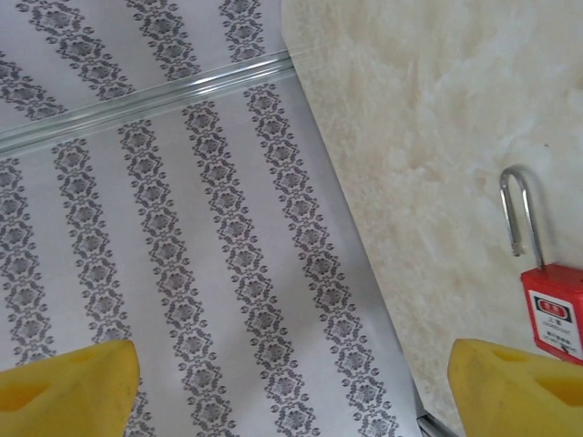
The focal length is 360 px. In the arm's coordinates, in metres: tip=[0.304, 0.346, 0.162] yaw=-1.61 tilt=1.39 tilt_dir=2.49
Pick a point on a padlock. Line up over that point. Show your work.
Padlock: at (553, 286)
Spot straight below the gripper: right of the picture
Error right in the picture ≈ 0.023 m, after correcting for the viewing angle (in raw pixels, the point is left of the landing spot)
Error up in the picture ≈ -0.083 m
Picture right, in the arm's axes = (cos(yaw), sin(yaw)) = (cos(-1.61), sin(-1.61)) = (-0.039, -0.999)
Picture up, in the arm's axes = (-sin(yaw), cos(yaw)) = (0.999, -0.039)
Move = error right × picture right + error up × picture up = 0.023 × (-0.039, -0.999) + (-0.083) × (0.999, -0.039) = (-0.084, -0.020) m
Target = tip + move = (0.304, 0.346) + (-0.084, -0.020) = (0.220, 0.326) m
Distance to move = √((-0.084)² + (-0.020)²) = 0.086 m
Lined up before moving (within 0.02 m)? 0.086 ≥ 0.02, so no
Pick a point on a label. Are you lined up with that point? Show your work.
Label: at (556, 319)
Spot straight below the gripper: right of the picture
Error right in the picture ≈ 0.041 m, after correcting for the viewing angle (in raw pixels, the point is left of the landing spot)
Error up in the picture ≈ -0.090 m
Picture right, in the arm's axes = (cos(yaw), sin(yaw)) = (cos(-1.61), sin(-1.61)) = (-0.039, -0.999)
Picture up, in the arm's axes = (-sin(yaw), cos(yaw)) = (0.999, -0.039)
Move = error right × picture right + error up × picture up = 0.041 × (-0.039, -0.999) + (-0.090) × (0.999, -0.039) = (-0.092, -0.037) m
Target = tip + move = (0.304, 0.346) + (-0.092, -0.037) = (0.212, 0.309) m
Distance to move = √((-0.092)² + (-0.037)²) = 0.099 m
Lined up (within 0.02 m)? 0.099 ≥ 0.02, so no
